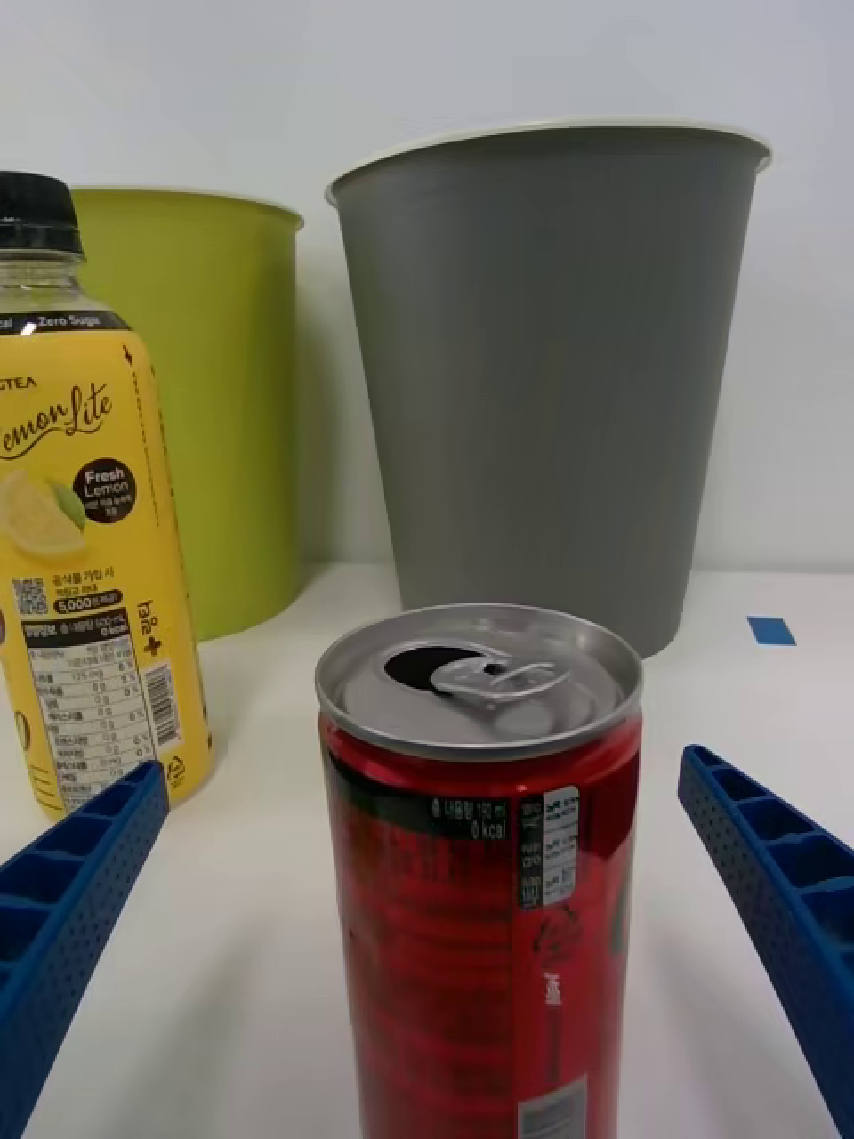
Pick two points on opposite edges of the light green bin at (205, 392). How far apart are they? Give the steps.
Actual size: about 22.7 cm
Edges: (187, 193), (206, 639)
Apparent size = sqrt((206 - 187)^2 + (639 - 193)^2) = 446 px
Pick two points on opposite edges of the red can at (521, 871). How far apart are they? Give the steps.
Actual size: about 4.7 cm
Edges: (337, 871), (632, 871)
Apparent size = 632 - 337 = 295 px
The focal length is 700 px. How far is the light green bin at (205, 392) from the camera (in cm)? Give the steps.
Distance = focal length * actual size / apparent size = 700 * 22.7 / 446 = 35.6 cm
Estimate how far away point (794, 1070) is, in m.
0.153
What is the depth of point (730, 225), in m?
0.285
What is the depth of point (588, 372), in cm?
28.6
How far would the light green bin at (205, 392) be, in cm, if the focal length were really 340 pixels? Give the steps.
Distance = focal length * actual size / apparent size = 340 * 22.7 / 446 = 17.3 cm
